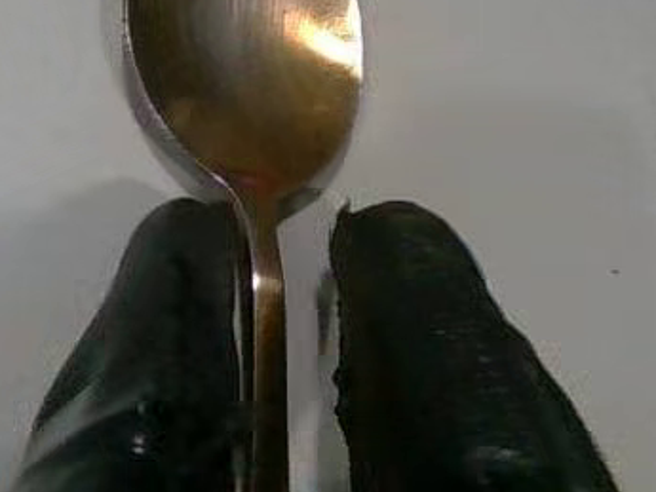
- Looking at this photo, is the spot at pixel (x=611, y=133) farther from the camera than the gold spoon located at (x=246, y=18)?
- yep
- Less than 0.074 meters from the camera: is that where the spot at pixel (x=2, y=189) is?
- nope
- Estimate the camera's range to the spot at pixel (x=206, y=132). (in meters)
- 0.105 meters
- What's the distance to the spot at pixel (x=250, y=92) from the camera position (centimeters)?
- 10.7 centimeters
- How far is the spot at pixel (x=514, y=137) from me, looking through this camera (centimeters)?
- 13.0 centimeters
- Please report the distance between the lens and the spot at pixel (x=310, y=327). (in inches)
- 4.7 inches
